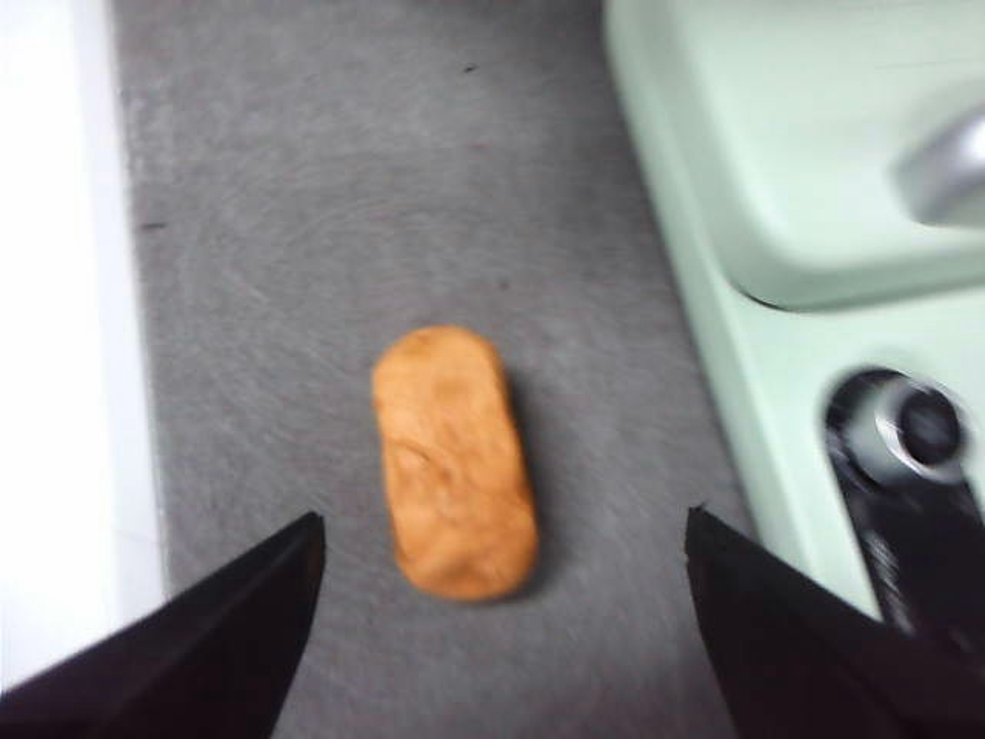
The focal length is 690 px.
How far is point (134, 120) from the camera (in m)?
0.297
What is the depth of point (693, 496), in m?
0.282
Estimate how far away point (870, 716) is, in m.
0.070
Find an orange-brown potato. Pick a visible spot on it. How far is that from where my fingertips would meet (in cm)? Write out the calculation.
Where the fingertips would meet: at (510, 533), depth ≈ 12.3 cm
Orange-brown potato: at (456, 459), depth ≈ 22.6 cm
Ahead = object depth - fingertip depth = 22.6 - 12.3 = 10.3 cm
Right of the fingertips ≈ -1.7 cm
Down from the fingertips ≈ 0.1 cm
Distance = sqrt(ahead^2 + right^2 + down^2) = sqrt(10.3^2 + (-1.7)^2 + 0.1^2) = 10.4 cm
